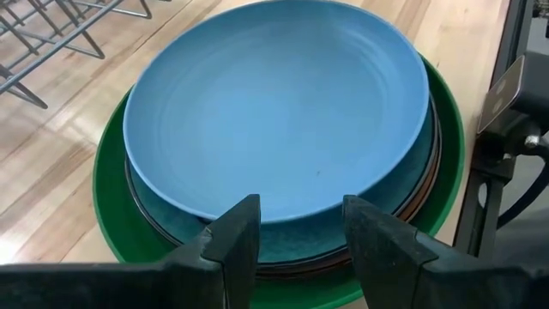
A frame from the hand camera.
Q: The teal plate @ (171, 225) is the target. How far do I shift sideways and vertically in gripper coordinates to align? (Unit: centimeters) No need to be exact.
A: 7 to the left, 4 down
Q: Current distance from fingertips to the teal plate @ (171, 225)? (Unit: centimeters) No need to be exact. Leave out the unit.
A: 9
